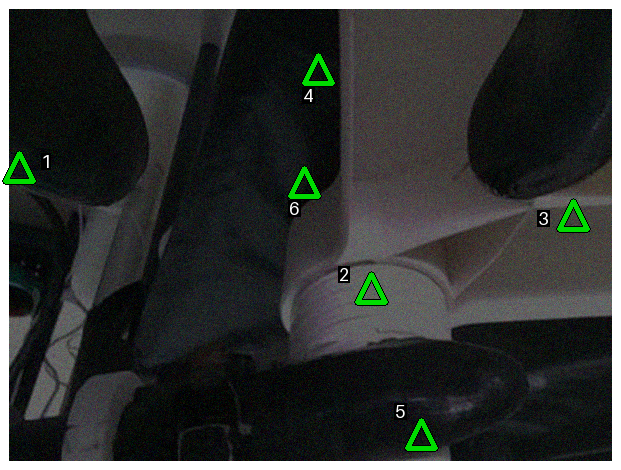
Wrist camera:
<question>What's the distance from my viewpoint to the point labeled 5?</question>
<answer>14.9cm</answer>
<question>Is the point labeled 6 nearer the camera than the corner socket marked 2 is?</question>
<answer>nope</answer>
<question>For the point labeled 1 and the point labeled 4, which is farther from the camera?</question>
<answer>the point labeled 4</answer>
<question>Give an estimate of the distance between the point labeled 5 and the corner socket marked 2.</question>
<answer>4.1cm</answer>
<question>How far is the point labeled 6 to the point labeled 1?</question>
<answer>13.5cm</answer>
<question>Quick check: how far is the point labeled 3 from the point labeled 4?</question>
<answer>9.6cm</answer>
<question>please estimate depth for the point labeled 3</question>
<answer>20.9cm</answer>
